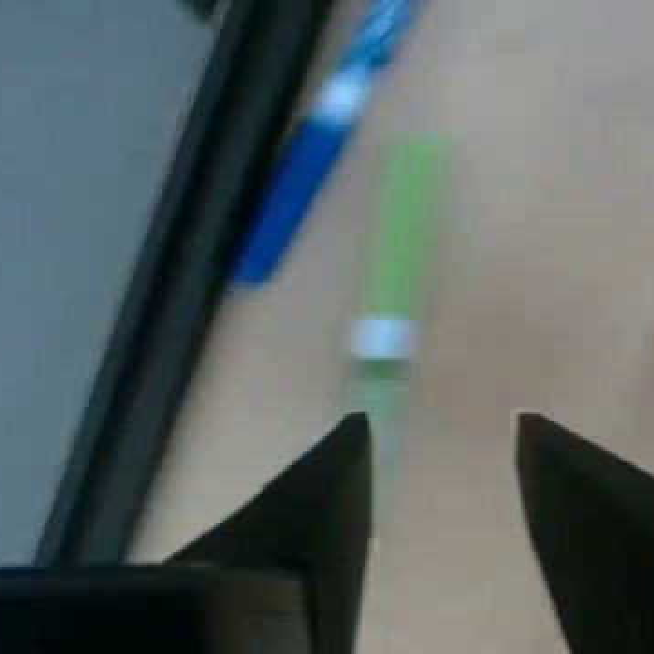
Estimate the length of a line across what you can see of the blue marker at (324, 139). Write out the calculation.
Actual size ≈ 1.2 cm
Endpoints: (297, 125), (340, 148)
Size in the image = sqrt((340 - 297)^2 + (148 - 125)^2) = 49 px
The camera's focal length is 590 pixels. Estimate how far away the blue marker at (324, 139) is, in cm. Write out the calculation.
Distance = focal length * actual size / size in the image = 590 * 1.2 / 49 = 14.4 cm
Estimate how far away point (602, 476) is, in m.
0.078
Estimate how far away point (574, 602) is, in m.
0.082
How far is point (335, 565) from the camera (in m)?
0.071
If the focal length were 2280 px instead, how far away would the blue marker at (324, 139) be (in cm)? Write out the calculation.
Distance = focal length * actual size / size in the image = 2280 * 1.2 / 49 = 55.8 cm
